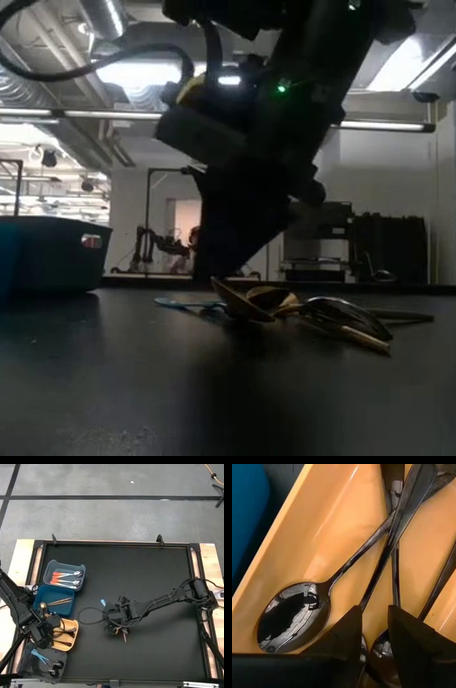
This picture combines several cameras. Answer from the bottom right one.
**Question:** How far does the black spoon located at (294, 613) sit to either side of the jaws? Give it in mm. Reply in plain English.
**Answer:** Measured sideways from the fingers, the position of the black spoon located at (294, 613) is 51 mm to the left.

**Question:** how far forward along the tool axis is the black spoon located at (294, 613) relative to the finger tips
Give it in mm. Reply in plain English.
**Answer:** Counting only the direction the gripper points, the black spoon located at (294, 613) is ahead of the jaw tips by 22 mm.

